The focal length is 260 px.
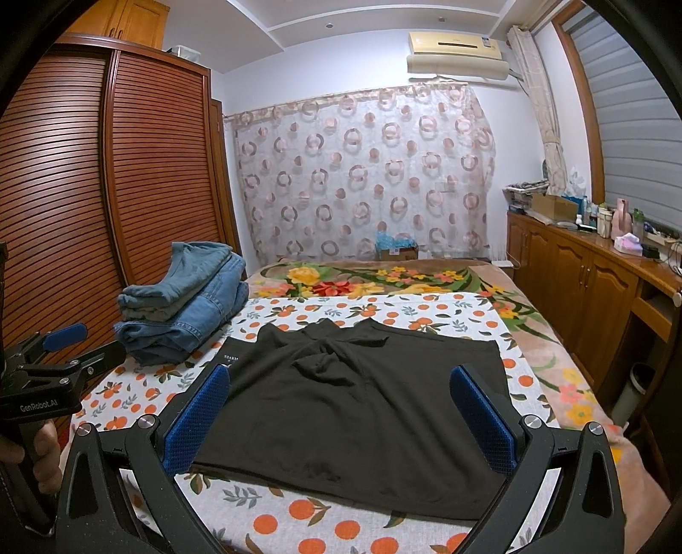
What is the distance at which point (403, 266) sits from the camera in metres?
1.41

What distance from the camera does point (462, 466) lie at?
0.448ft

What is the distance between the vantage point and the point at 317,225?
2180 millimetres

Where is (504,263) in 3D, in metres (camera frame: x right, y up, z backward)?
(1.349, 0.236, -1.855)

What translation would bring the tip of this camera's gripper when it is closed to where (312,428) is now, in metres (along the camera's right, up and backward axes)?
(-0.022, -0.072, -0.065)

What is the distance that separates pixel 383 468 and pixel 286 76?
2.65 meters

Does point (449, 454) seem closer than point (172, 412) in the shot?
No

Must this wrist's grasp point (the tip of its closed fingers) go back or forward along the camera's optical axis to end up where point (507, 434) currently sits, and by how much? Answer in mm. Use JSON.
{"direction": "back", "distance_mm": 66}

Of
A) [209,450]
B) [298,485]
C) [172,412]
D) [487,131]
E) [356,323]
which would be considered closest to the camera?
[172,412]

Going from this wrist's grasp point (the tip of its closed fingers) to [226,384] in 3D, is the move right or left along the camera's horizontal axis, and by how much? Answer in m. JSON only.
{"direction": "left", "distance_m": 0.051}

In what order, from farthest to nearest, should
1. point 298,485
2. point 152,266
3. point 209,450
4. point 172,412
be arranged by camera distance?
point 152,266 > point 209,450 > point 298,485 > point 172,412

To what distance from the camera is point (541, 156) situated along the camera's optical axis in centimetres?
152.2

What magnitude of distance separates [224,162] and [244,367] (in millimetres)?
2323

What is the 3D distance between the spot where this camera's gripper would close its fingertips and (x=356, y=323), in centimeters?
21.9

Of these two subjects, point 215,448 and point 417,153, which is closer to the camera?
point 215,448

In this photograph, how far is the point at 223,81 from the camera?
1.86m

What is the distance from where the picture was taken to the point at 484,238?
1.90 m

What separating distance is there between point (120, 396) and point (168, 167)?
43.66 inches

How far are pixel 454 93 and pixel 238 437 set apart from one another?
2396 mm

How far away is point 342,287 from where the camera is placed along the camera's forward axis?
1.20 m

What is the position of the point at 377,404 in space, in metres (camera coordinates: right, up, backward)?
(0.033, -0.094, -0.211)

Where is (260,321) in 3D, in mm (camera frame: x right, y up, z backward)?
(-120, -44, -402)

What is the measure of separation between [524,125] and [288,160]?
204.3cm

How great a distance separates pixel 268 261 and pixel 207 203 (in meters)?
1.18

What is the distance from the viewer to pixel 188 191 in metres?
1.09

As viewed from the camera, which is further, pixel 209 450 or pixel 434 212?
pixel 434 212

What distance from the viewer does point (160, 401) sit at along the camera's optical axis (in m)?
0.23
